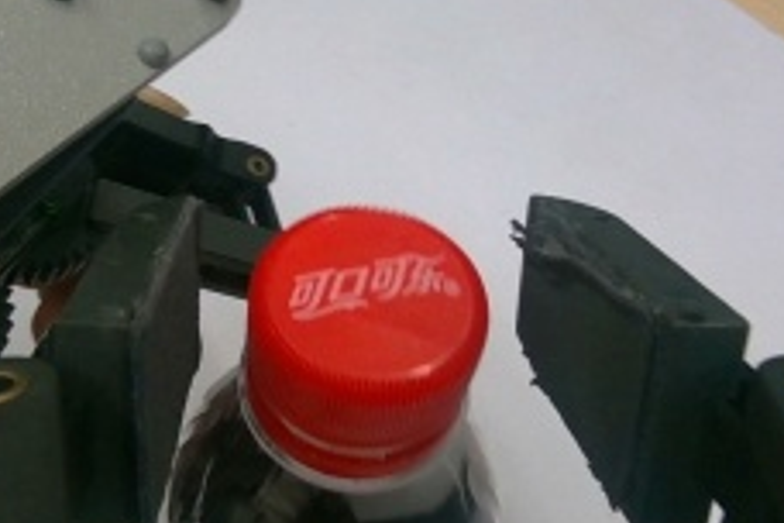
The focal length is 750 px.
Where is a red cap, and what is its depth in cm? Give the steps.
Pixel: (369, 301)
Opposite edges: (359, 477), (373, 213)
Apparent size = √((373 - 359)² + (477 - 213)²) = 264 px
Real size ≈ 3.8 cm
Depth = focal length × real size / apparent size = 750 × 3.8 / 264 = 10.8 cm
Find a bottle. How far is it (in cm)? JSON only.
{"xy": [335, 507], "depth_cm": 11.0}
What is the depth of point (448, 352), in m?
0.098
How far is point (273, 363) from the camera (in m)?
0.098
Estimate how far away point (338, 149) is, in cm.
38.7
